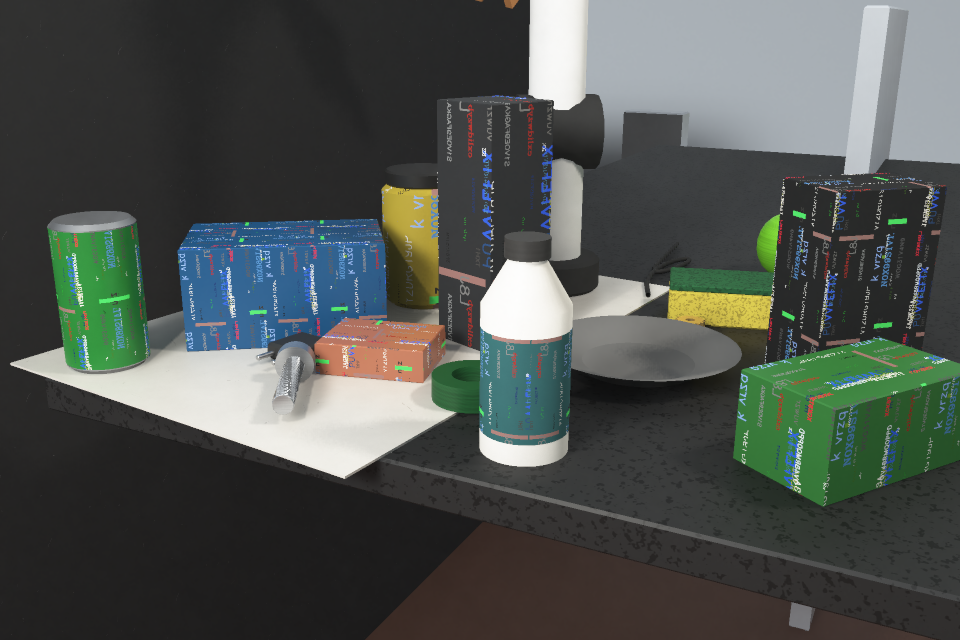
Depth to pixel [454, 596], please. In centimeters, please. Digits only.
206.4
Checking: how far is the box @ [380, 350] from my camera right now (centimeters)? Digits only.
74.6
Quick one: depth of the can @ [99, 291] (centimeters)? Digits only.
73.9
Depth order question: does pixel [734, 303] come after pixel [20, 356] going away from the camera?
no
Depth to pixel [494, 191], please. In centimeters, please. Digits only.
77.0
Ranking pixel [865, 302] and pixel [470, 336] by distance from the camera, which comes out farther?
pixel [470, 336]
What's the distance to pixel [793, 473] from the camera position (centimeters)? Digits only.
58.0
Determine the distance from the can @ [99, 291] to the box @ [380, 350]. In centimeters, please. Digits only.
22.4
